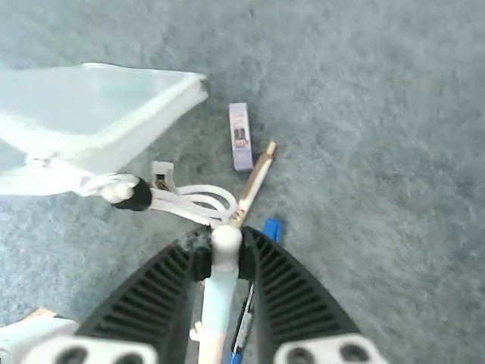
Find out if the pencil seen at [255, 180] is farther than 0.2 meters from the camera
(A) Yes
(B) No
(A) Yes
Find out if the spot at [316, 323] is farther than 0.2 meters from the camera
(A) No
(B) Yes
(A) No
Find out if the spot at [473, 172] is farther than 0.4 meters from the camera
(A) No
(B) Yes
(A) No
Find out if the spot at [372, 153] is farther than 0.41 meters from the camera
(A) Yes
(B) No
(B) No
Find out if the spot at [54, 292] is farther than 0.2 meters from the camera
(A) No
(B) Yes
(B) Yes
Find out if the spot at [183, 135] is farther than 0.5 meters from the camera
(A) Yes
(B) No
(B) No
